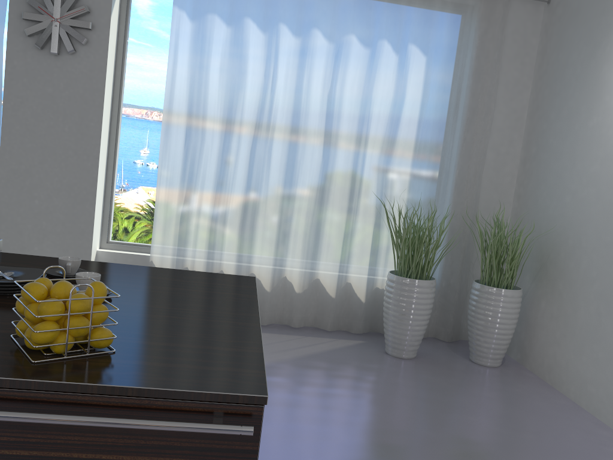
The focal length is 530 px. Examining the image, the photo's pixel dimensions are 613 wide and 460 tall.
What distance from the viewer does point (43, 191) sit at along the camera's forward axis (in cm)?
422

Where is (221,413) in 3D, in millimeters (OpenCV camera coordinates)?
(-183, 394, 1140)

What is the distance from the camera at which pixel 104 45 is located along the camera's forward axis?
13.6 ft

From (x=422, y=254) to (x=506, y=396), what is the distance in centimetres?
115

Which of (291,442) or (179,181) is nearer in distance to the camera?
(291,442)

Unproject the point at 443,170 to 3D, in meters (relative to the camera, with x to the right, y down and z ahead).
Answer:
(1.19, -0.52, 4.61)

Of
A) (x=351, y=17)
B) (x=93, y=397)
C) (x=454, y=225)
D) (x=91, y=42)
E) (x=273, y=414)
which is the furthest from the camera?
(x=454, y=225)

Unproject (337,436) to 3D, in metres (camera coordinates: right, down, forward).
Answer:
(0.17, 1.09, 2.79)

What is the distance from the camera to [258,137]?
4.44 meters

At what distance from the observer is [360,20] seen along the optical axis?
4.43 m

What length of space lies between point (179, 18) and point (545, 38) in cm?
311

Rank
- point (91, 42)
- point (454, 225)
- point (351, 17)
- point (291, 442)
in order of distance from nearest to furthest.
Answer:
point (291, 442)
point (91, 42)
point (351, 17)
point (454, 225)

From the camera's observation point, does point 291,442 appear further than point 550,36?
No

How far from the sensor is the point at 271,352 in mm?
3962

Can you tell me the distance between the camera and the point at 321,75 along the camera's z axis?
442cm

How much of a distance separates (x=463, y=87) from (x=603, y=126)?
48.3 inches

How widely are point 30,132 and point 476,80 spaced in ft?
12.2

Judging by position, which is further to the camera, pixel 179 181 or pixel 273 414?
pixel 179 181

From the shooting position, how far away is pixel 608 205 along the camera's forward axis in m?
3.58

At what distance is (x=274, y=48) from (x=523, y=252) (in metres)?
2.62

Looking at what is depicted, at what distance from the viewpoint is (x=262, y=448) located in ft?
8.47

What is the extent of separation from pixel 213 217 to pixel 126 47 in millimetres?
1592

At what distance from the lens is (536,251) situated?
4.38 m
